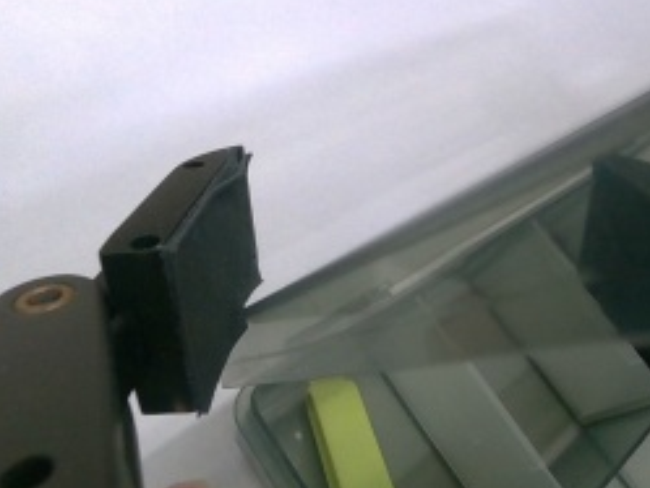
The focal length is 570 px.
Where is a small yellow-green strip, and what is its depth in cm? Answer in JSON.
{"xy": [358, 476], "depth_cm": 13.8}
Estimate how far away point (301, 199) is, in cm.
19.4
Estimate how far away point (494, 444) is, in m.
0.141
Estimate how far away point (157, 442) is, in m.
0.144
